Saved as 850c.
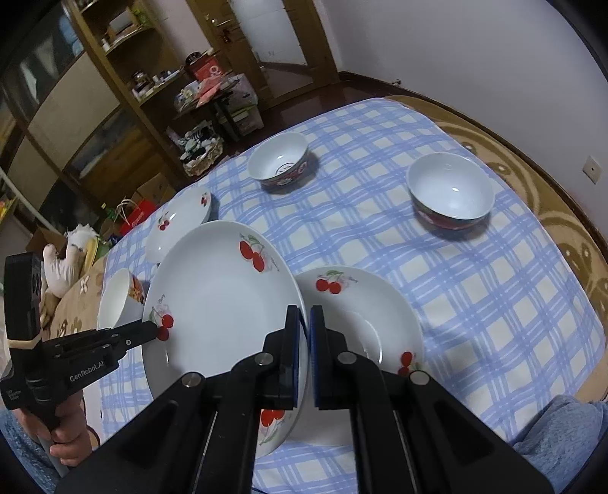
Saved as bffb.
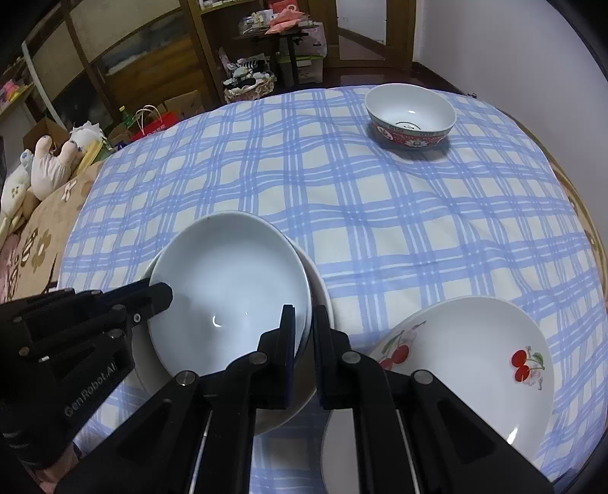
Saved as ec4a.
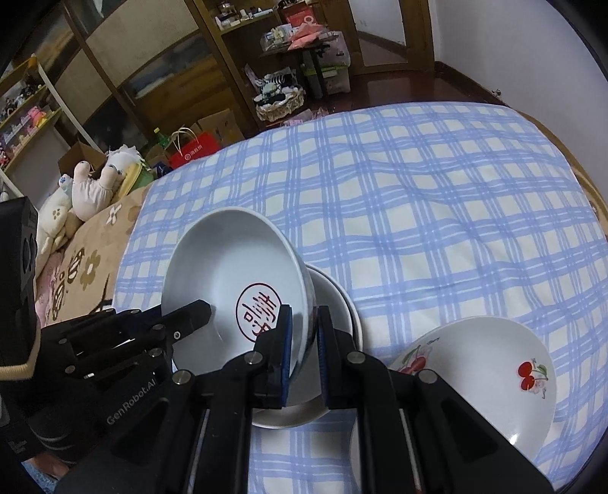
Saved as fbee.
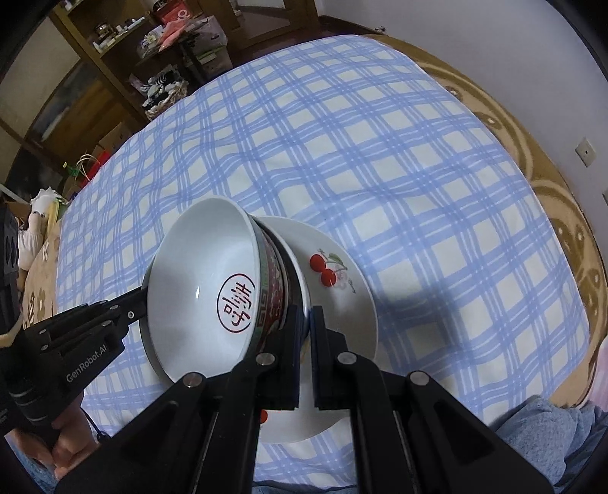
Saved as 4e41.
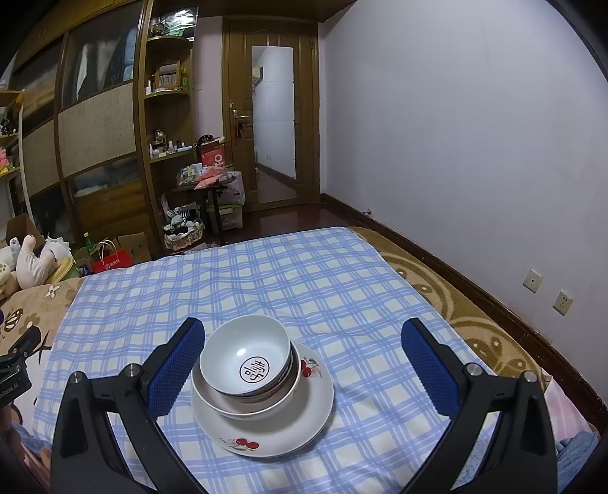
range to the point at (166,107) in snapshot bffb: 0.944 m
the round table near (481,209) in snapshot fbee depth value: 0.177 m
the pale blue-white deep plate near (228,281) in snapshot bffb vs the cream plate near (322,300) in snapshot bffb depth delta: 0.031 m
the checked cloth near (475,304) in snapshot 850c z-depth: 0.189 m
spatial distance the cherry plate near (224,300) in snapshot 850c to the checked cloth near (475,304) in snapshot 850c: 0.241 m
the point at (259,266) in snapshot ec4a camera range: 0.153 m
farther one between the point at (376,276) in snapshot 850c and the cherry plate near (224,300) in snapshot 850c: the point at (376,276) in snapshot 850c
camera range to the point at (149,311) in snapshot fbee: 0.143 m
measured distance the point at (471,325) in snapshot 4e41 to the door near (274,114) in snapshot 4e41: 2.210 m
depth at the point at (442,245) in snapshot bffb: 0.175 m
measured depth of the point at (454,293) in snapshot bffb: 0.157 m
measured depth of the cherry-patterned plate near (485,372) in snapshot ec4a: 0.135 m
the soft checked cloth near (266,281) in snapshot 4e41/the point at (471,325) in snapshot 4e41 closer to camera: the point at (471,325) in snapshot 4e41
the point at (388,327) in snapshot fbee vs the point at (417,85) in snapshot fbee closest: the point at (388,327) in snapshot fbee
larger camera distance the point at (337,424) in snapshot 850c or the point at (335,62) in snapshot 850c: the point at (335,62) in snapshot 850c
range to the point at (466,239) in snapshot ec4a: 0.193 m
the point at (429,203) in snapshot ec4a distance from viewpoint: 0.226 m
